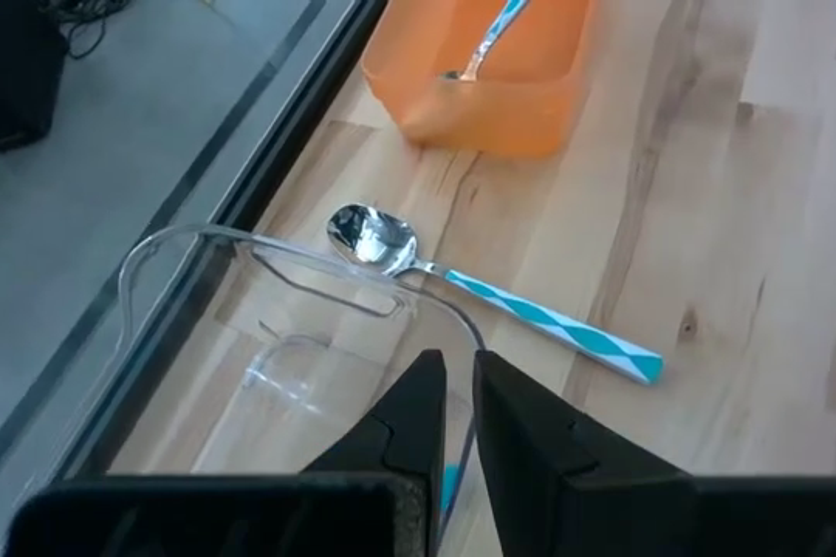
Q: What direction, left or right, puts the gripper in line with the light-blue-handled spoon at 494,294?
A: Looks like right.
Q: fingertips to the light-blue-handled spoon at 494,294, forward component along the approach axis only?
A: 15.7 cm from the fingertips.
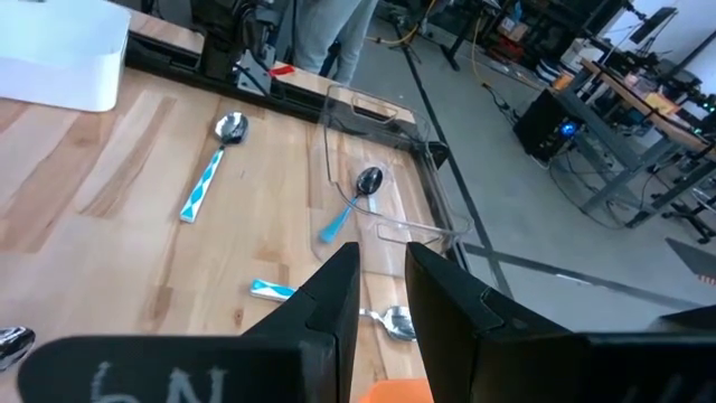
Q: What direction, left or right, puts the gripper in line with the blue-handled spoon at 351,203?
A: Looks like left.
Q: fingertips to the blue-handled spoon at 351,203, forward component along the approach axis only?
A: 38.4 cm from the fingertips.
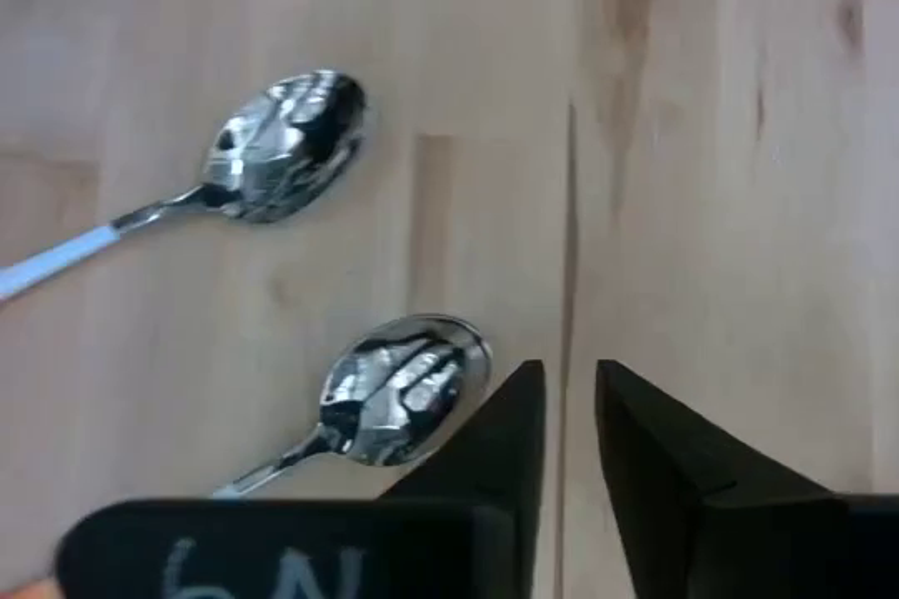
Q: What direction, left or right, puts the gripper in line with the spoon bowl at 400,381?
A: Looks like left.
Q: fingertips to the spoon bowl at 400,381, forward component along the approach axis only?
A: 1.7 cm from the fingertips.
